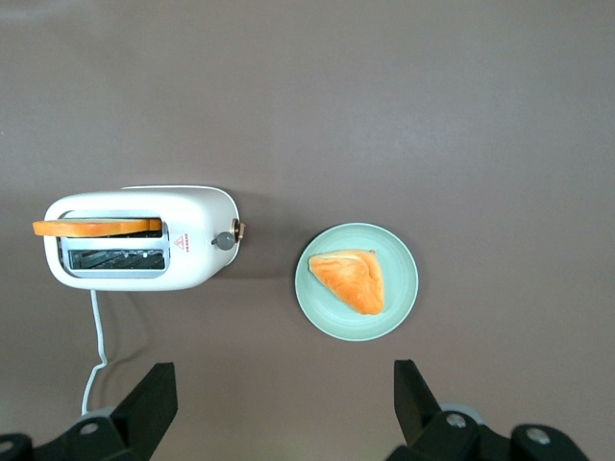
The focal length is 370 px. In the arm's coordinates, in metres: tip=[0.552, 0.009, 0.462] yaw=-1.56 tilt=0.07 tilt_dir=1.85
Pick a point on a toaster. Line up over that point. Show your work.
Toaster: at (144, 274)
Spot straight below the gripper: (325, 222)
Gap right in the picture ≈ -0.232 m
Gap up in the picture ≈ -0.046 m
Picture right, in the arm's axes = (cos(yaw), sin(yaw)) = (cos(-1.56), sin(-1.56)) = (0.011, -1.000)
Picture up, in the arm's axes = (-sin(yaw), cos(yaw)) = (1.000, 0.011)
Move = gap right · picture right + gap up · picture up = -0.232 · (0.011, -1.000) + (-0.046) · (1.000, 0.011) = (-0.049, 0.231) m
Goal = tip + move = (0.552, 0.009) + (-0.049, 0.231) = (0.503, 0.240) m
Distance to move = √((-0.049)² + 0.231²) = 0.236 m
Lined up to begin with (within 0.02 m)? 0.236 ≥ 0.02, so no
